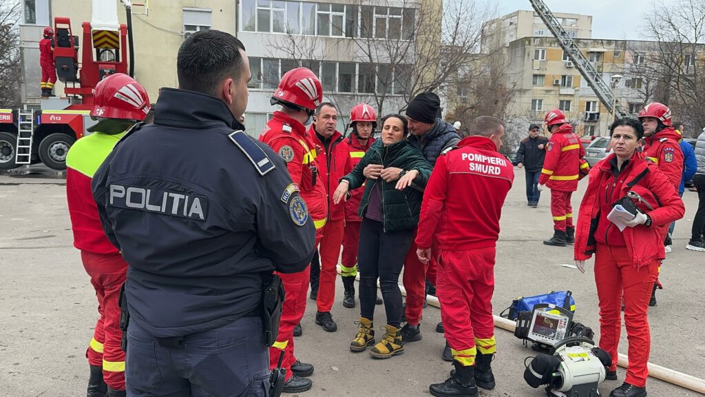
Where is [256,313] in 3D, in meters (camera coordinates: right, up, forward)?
(-0.36, -0.43, 1.91)

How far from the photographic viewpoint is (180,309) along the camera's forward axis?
176cm

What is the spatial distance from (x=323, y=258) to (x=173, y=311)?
2.83m

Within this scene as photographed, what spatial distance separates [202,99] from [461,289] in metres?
2.41

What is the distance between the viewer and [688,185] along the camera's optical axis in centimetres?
1786

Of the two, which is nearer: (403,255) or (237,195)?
(237,195)

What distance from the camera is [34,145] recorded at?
49.2 ft

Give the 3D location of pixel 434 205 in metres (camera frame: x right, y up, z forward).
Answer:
(0.58, -0.05, 3.63)

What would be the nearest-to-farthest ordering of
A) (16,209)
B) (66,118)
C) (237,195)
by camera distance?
(237,195), (16,209), (66,118)

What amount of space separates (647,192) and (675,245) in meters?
6.06

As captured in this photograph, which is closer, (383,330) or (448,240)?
(448,240)

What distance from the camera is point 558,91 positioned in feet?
173

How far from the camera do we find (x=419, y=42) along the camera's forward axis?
26.9 meters

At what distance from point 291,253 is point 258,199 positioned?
0.27 metres

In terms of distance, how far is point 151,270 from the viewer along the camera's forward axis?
71.1 inches

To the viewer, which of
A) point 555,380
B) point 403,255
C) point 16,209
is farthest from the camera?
point 16,209

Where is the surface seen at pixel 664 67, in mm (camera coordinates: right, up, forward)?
(19282, 8075, 31453)

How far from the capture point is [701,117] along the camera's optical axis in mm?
26719

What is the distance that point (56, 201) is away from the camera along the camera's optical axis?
37.0ft

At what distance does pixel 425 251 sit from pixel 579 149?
6.03 m

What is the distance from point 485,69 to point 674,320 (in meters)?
27.6

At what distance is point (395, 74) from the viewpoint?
27.3m

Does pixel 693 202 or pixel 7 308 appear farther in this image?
pixel 693 202
